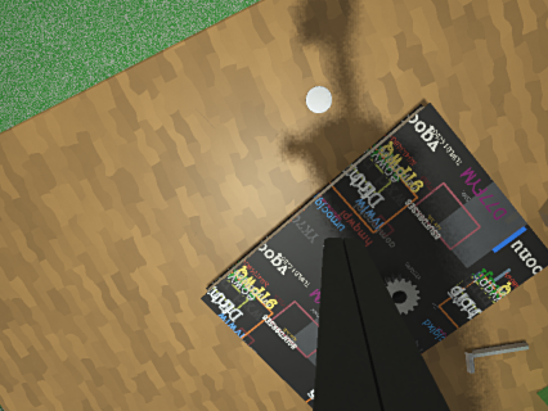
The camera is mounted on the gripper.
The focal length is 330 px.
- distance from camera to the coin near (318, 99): 25.4 cm
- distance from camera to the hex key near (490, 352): 29.3 cm
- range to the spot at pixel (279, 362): 29.3 cm
